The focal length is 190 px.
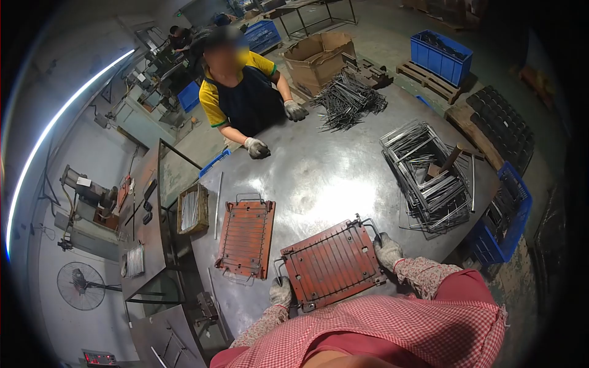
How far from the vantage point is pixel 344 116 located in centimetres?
75.9

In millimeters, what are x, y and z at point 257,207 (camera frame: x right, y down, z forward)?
(-132, 86, 768)

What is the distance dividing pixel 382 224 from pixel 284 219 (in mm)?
362

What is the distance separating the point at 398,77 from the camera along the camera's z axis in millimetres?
1607

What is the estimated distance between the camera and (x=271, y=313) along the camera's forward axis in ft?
1.473

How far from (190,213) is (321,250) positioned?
0.673m

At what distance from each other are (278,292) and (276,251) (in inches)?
6.73

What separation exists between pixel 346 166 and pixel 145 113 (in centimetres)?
300.7

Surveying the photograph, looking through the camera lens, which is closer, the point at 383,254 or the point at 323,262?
the point at 383,254

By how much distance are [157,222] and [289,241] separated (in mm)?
790

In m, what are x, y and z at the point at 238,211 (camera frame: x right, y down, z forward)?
(-0.223, 0.107, 0.800)

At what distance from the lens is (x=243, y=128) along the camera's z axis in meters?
0.976

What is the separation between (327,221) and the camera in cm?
65.8

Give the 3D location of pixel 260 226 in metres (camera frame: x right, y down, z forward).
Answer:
(-0.115, 0.157, 0.729)

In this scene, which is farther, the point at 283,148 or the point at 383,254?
the point at 283,148

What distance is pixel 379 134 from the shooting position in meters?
0.717

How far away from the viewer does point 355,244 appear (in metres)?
0.575

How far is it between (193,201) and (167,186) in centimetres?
199.5

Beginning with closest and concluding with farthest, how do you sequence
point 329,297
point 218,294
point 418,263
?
point 418,263, point 329,297, point 218,294

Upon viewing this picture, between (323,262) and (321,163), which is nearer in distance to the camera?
(323,262)

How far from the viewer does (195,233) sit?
33.21 inches

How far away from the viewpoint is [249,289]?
0.653m

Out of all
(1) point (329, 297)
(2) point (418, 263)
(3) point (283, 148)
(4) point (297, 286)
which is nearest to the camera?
(2) point (418, 263)
